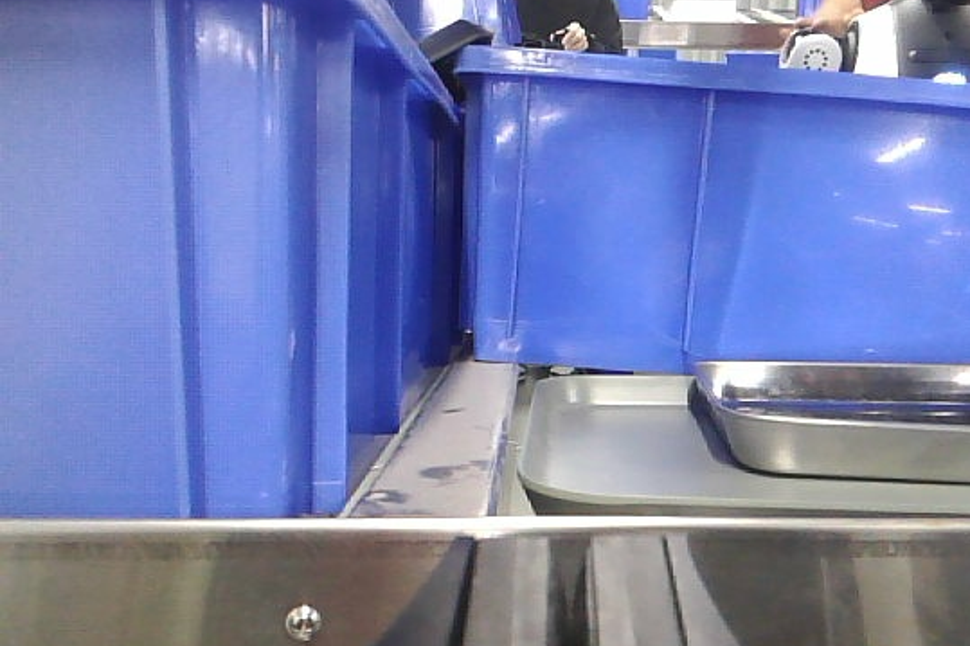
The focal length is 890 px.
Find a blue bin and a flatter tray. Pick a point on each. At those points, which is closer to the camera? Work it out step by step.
Blue bin: pixel (738, 211), depth: about 50.3 cm
Flatter tray: pixel (886, 429), depth: about 35.2 cm
Comparison: 35.2 < 50.3
Closer: flatter tray
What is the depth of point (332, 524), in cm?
22.1
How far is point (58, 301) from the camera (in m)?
0.228
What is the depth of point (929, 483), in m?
0.362
